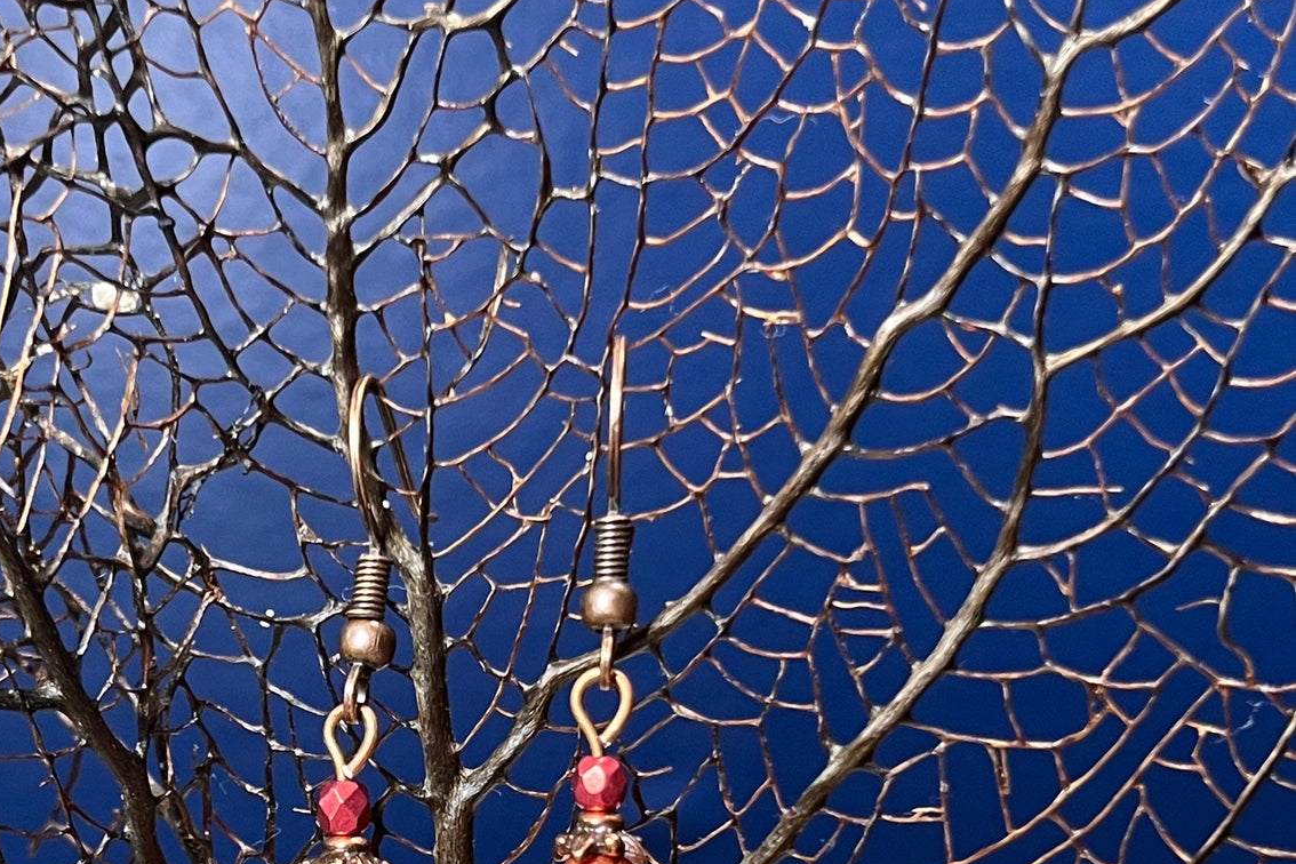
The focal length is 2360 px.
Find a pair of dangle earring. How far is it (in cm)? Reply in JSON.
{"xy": [590, 848], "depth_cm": 11.8}
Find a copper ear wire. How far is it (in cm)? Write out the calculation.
Position in the image: (609, 529)
Opposite edges: (575, 714), (618, 335)
Size in pixels = sqrt((618 - 575)**2 + (714 - 335)**2) = 381 px
True size ~ 1.9 cm
Distance from the camera = focal length * true size / size in pixels = 2360 * 1.9 / 381 = 11.8 cm
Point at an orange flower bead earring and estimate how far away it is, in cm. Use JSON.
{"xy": [597, 841], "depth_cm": 11.8}
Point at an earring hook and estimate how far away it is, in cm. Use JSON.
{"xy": [614, 421], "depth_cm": 12.1}
